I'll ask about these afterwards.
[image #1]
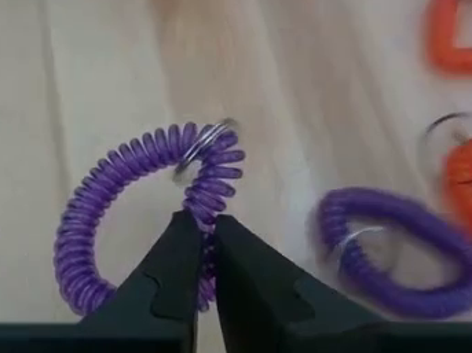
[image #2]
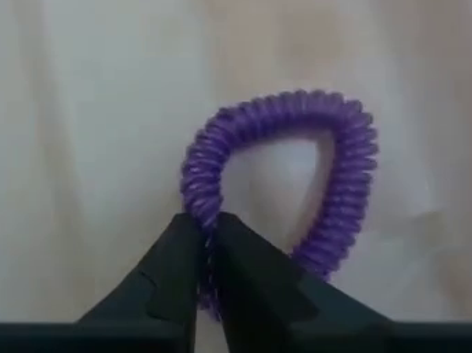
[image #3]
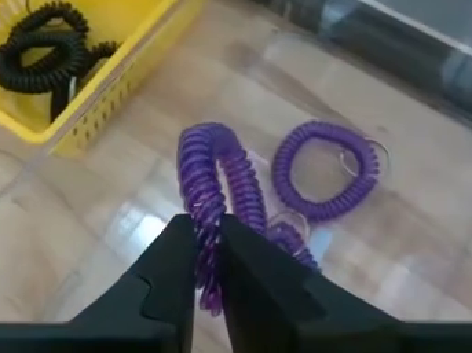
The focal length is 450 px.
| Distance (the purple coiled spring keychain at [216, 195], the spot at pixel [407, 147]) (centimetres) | 16.9 |
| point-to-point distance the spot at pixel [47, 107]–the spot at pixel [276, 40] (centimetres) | 13.8 |
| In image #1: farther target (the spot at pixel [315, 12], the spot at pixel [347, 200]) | spot at pixel [315, 12] |
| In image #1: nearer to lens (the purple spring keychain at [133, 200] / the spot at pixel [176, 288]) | spot at pixel [176, 288] |
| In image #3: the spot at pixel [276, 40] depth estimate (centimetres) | 26.8 |
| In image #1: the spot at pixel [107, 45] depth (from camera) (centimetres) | 17.6 |
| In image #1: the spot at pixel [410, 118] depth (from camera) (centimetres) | 17.8 |
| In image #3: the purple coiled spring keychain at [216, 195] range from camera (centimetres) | 10.8 |
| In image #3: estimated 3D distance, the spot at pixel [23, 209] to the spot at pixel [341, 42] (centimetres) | 20.0 |
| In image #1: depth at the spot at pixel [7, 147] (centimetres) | 16.0 |
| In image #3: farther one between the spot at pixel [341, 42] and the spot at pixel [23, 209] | spot at pixel [341, 42] |
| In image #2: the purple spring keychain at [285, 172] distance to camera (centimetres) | 11.6 |
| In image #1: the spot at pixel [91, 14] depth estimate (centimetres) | 17.9 |
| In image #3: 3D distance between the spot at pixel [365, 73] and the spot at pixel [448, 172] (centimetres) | 6.8 |
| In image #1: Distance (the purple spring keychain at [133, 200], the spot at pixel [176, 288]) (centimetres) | 9.5 |
